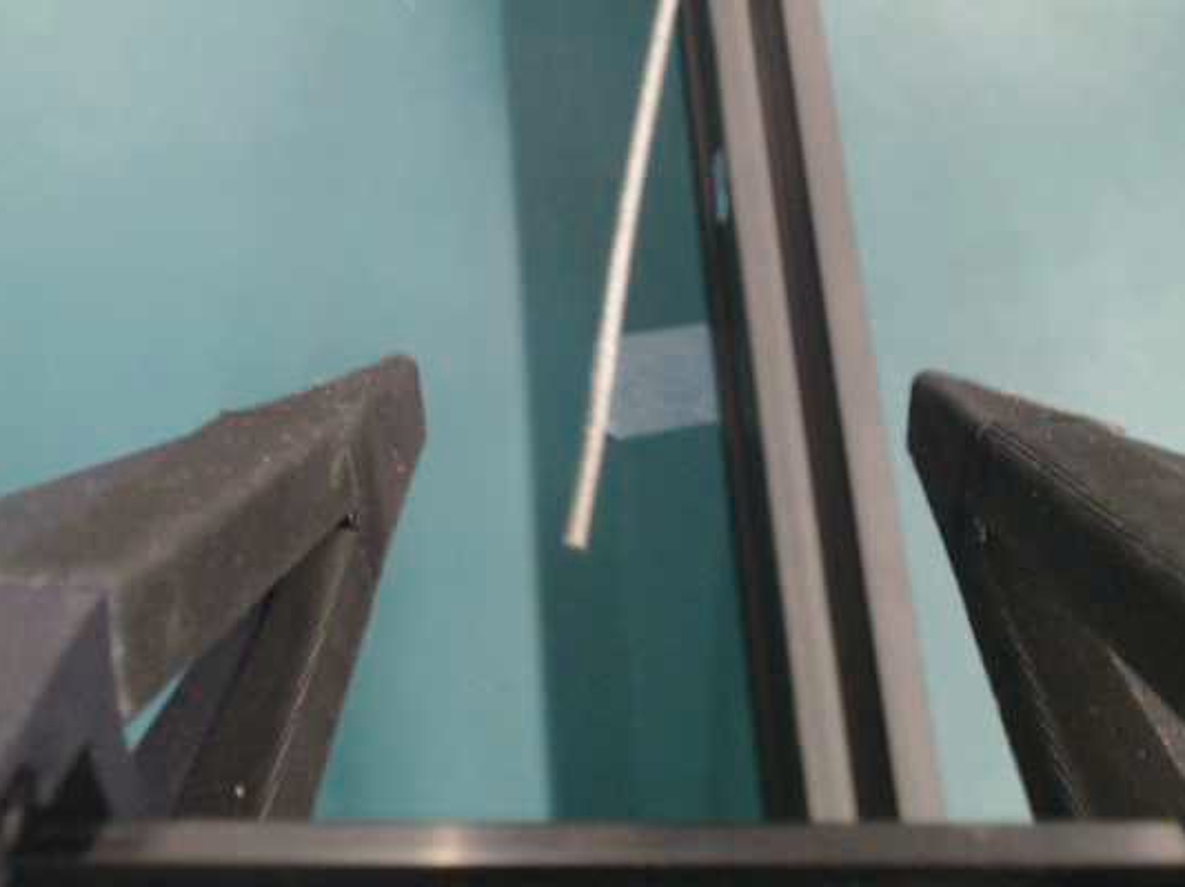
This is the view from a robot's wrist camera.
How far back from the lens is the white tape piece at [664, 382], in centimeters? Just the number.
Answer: 24.1
